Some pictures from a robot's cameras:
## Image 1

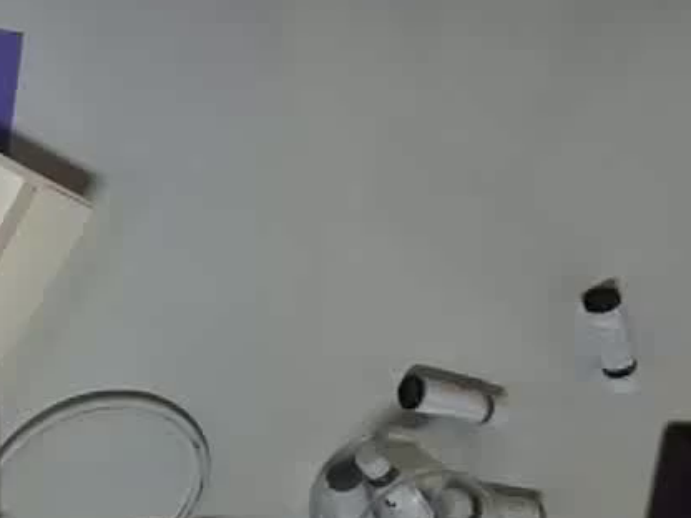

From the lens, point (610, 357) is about 35.8 in away.
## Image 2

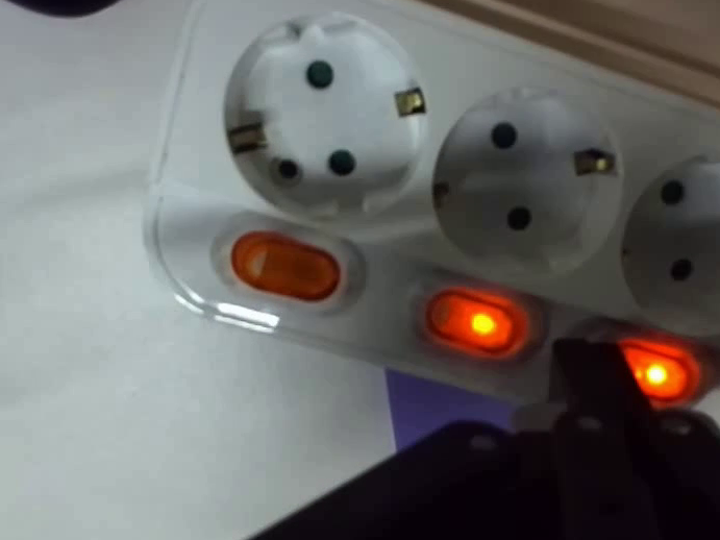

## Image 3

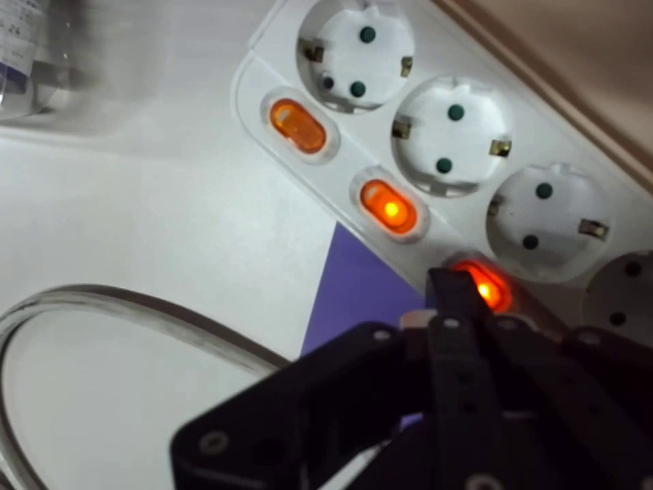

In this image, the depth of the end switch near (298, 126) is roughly 6.8 in.
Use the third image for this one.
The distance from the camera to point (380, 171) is 6.7 in.
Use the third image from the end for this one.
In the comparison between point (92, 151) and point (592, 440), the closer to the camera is point (92, 151).
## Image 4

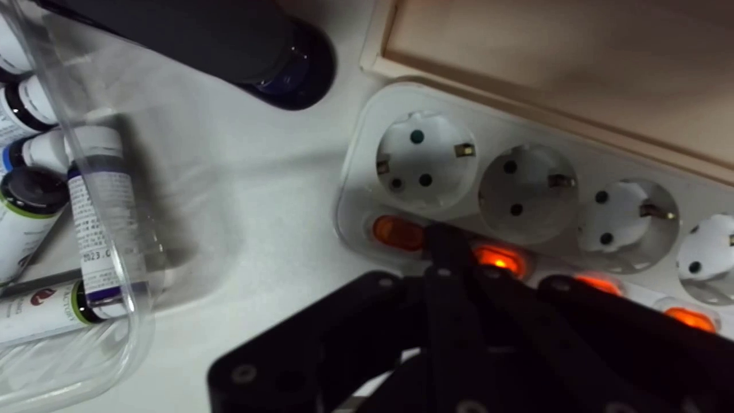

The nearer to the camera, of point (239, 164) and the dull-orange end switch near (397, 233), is the dull-orange end switch near (397, 233).
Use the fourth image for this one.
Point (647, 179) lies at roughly 6.4 in from the camera.
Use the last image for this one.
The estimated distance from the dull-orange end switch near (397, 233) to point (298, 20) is 4.1 in.
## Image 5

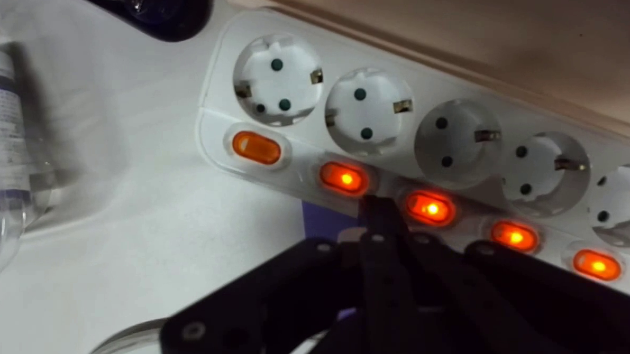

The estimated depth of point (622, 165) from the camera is 6.9 in.
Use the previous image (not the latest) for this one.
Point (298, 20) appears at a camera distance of 7.4 in.
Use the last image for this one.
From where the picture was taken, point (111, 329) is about 8.9 in away.
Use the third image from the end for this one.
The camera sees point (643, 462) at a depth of 2.8 in.
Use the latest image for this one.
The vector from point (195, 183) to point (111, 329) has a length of 4.0 in.
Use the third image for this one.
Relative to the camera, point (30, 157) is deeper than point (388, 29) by 2.7 in.
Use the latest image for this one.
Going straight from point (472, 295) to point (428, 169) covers 3.8 in.
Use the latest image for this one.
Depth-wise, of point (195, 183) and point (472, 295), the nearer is point (472, 295).
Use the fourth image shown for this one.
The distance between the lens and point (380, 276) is 4.8 in.
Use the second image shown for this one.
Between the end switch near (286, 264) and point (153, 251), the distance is 1.1 in.
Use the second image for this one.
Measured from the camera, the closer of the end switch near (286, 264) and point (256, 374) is the end switch near (286, 264).
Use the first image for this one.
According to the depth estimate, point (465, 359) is 34.0 in from the camera.
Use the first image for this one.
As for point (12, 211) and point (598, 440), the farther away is point (598, 440).
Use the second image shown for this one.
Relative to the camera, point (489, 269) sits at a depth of 6.3 in.
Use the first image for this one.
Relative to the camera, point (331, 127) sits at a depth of 29.7 in.
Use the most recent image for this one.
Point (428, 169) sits 7.2 in from the camera.
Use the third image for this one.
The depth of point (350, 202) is 6.9 in.
